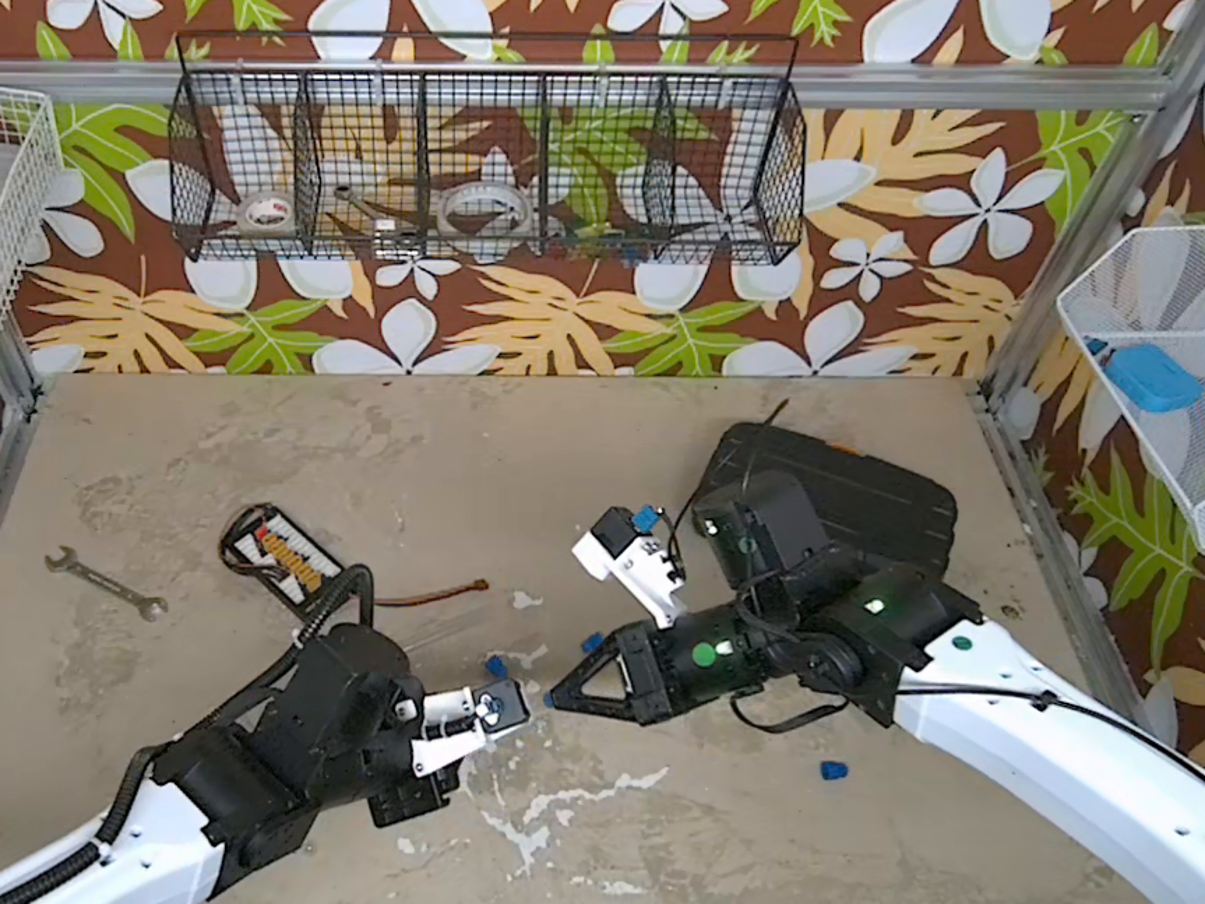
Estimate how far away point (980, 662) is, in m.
0.53
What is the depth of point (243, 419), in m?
1.20
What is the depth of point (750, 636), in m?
0.65
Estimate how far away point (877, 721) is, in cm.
57.7
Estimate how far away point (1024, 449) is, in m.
1.23
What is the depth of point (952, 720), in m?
0.53
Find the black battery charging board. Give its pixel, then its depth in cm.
(261, 538), 106.2 cm
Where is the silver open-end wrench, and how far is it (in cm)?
(151, 607), 102.9 cm
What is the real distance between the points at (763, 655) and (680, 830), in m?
0.32
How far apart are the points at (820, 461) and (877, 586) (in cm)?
50.6
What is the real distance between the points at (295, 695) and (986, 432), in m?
0.96
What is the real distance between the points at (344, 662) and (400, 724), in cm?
12.0
